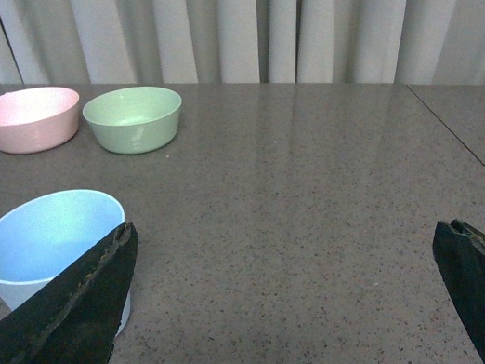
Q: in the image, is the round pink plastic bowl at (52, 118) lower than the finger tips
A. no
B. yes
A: A
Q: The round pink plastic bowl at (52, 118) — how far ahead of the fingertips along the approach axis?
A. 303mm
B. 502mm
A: A
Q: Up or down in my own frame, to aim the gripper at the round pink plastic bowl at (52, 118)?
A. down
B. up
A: A
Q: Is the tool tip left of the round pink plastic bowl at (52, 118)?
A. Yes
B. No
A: B
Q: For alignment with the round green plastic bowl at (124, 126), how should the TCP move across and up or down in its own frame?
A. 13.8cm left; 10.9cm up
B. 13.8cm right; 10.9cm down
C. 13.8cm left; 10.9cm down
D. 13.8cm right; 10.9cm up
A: C
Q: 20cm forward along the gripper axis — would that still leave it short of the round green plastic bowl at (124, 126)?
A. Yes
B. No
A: A
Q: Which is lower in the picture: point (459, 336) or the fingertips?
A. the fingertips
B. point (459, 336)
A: B
